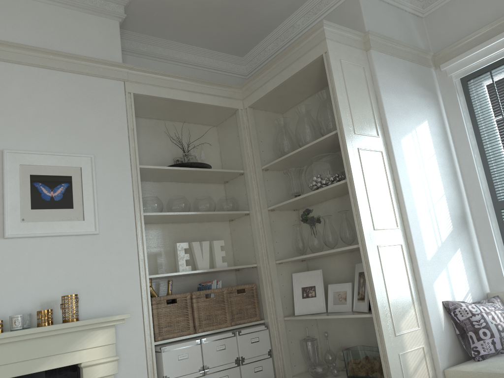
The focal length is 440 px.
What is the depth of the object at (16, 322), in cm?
215.0
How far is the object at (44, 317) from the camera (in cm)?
220.0
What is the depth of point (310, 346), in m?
3.087
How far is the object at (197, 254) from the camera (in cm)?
315.2
